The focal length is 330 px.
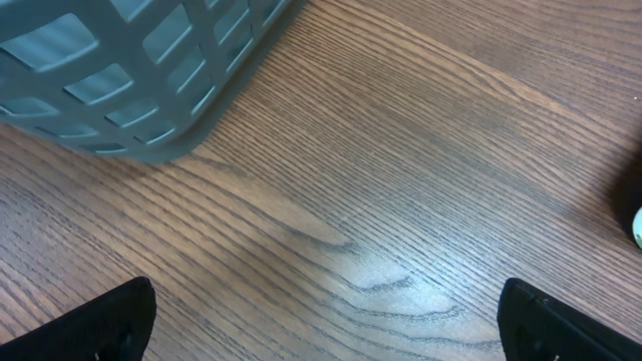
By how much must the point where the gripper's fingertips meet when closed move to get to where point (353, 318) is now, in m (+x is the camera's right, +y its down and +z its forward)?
(0.018, 0.042, 0.085)

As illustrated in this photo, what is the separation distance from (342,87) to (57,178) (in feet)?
0.642

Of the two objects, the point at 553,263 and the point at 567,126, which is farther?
the point at 567,126

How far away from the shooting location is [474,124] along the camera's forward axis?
21.9 centimetres

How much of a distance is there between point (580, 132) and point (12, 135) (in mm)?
381

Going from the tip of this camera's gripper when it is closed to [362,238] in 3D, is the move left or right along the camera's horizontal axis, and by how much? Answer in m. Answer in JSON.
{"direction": "right", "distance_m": 0.025}

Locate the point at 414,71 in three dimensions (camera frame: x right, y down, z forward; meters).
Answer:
(0.066, -0.079, 0.232)

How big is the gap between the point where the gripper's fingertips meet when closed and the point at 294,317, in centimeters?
9.6

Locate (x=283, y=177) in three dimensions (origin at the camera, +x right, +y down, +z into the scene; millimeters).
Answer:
(-25, -2, 207)

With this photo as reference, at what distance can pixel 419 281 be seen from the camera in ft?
0.613

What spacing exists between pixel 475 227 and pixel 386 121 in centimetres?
8.7

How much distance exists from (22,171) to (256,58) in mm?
168

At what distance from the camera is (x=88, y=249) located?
193mm

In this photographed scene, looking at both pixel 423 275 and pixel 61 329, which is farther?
pixel 423 275

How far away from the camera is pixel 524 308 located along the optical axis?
0.077 metres

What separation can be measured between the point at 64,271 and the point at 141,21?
16.2cm

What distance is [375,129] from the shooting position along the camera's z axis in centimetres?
21.8

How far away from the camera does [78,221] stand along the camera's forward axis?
0.198m

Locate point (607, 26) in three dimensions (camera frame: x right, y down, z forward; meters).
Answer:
(0.217, -0.118, 0.246)

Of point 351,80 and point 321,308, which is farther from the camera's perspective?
point 351,80

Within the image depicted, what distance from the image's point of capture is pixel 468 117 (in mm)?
221

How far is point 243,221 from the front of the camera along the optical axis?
0.198 meters

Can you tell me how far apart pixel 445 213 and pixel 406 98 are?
0.083 metres

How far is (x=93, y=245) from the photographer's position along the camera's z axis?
0.193 meters

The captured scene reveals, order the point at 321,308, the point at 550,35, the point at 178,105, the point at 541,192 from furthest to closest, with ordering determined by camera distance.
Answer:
the point at 550,35 > the point at 541,192 > the point at 321,308 > the point at 178,105

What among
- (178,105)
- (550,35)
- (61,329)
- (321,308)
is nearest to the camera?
(61,329)

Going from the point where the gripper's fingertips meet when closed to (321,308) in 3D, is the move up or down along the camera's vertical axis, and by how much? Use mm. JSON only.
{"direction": "down", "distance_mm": 37}
